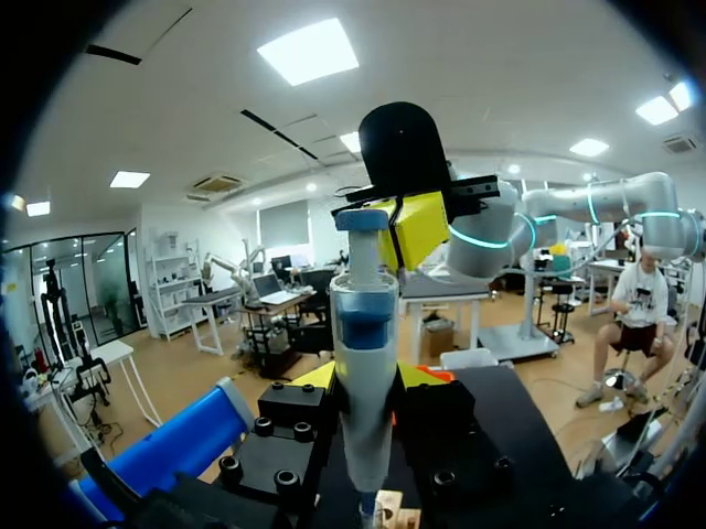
Depth-wise, which is further back, the spot at x=546, y=174 or the spot at x=466, y=95? Return JSON.
Answer:
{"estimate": "spot at x=546, y=174"}
From the camera's point of view, which is nearer: the spot at x=496, y=355 or the spot at x=312, y=86? Return JSON.
Answer:
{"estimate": "spot at x=312, y=86"}
Estimate, in the real 3D scene, the distance from the spot at x=244, y=133 to the spot at x=546, y=174. Report lengths in meters. Return JSON.
Answer:
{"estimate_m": 5.7}
From this vantage point, how far off is the spot at x=163, y=258 (meters)? Return JSON.
Answer:
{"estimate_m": 3.1}
Is the spot at x=244, y=133 more than 5 m from where the picture was taken? Return JSON.
Answer:
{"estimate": false}
distance camera the spot at x=185, y=351
Report lengths in meters. Return JSON.
Answer:
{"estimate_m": 2.6}
